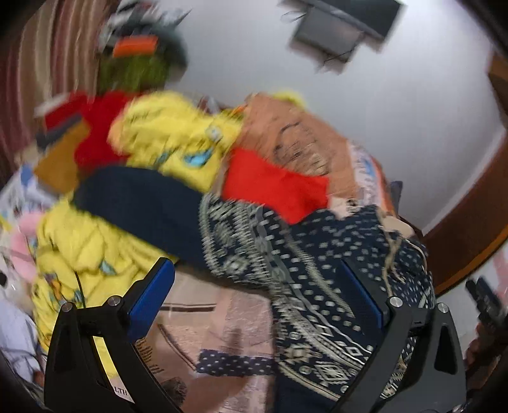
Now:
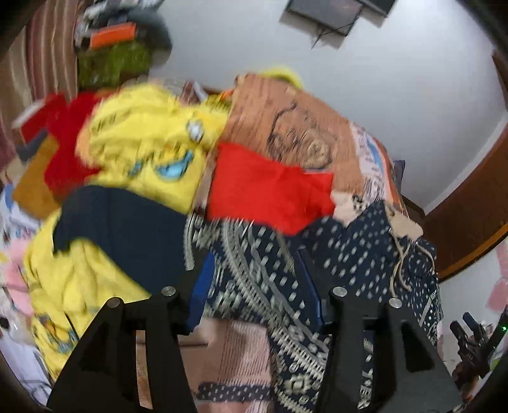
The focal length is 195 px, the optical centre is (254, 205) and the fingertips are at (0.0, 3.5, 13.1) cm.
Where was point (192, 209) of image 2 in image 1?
[209, 191]
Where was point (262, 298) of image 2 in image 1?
[267, 267]
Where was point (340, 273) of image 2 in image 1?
[335, 255]
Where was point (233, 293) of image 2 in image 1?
[242, 257]
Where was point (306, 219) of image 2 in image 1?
[305, 210]
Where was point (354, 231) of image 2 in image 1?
[348, 224]
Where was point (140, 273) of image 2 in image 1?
[160, 237]
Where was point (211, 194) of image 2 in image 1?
[224, 187]
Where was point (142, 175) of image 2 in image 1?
[169, 161]
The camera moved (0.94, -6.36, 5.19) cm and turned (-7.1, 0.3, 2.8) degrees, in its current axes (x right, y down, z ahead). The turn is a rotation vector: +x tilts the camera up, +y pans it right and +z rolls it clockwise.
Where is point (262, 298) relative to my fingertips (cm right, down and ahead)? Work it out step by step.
Match in image 1: (267, 267)
Lens distortion: too large to triangulate
Depth by eye ≈ 23.2 cm
Right of the camera ≈ 1.0 cm
Down from the camera ≈ 12.1 cm
Offset = (right, down, depth) - fingertips = (1.0, 12.1, 23.2) - (0.0, 3.5, 13.1) = (1.0, 8.6, 10.1) cm
Between the fingers? no
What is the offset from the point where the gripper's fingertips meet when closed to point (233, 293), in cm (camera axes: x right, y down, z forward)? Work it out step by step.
Match in image 1: (242, 257)
Lens distortion: small
With the camera's turn undone = (242, 257) rotated by (7.1, -0.3, -2.8) degrees = (243, 232)
Disparity in y = 232 - 293 = -61 px
Pixels from centre = 232 - 205 = 27 px
Depth = (focal length * move down - pixels from centre * move ahead) / disparity = (195 * (-6.36) - 27 * 5.19) / (-61) = (-1240.2 - 140.13) / (-61) = -1380.33 / (-61) = 22.6 cm
Right of the camera ≈ -2.7 cm
Down from the camera ≈ 11.1 cm
Offset = (right, down, depth) - fingertips = (-2.7, 11.1, 22.6) - (0.0, 3.5, 13.1) = (-2.7, 7.6, 9.5) cm
Between the fingers? no
